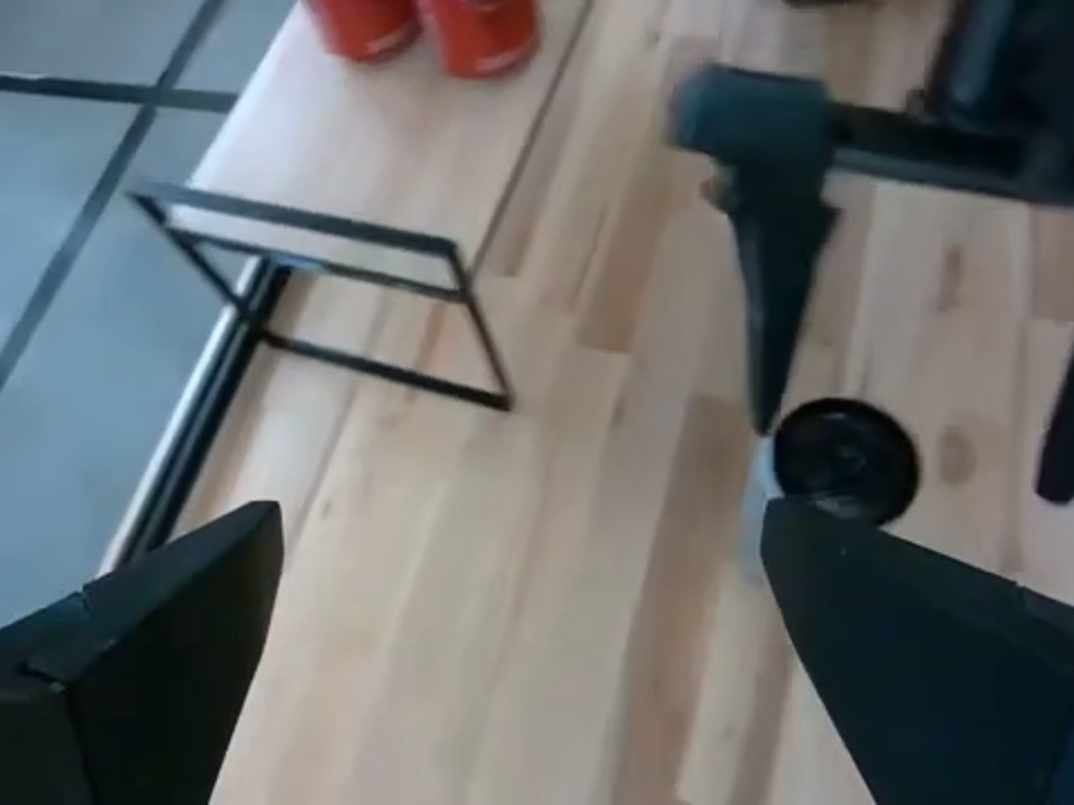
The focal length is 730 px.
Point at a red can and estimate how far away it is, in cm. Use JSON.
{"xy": [495, 54], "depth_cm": 39.4}
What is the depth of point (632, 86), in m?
0.577
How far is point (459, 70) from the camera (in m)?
0.409
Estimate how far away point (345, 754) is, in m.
0.429
